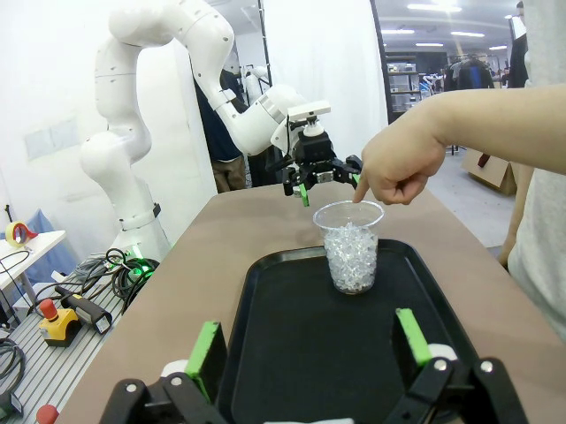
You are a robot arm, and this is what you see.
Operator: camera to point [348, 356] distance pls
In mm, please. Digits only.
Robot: 320
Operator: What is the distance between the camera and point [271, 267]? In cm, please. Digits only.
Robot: 52.1
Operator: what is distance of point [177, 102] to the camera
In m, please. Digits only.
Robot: 1.642
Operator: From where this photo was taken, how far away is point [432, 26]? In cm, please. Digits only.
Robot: 479.0
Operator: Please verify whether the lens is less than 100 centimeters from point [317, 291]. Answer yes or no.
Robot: Yes
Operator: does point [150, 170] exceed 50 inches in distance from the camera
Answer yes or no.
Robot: Yes
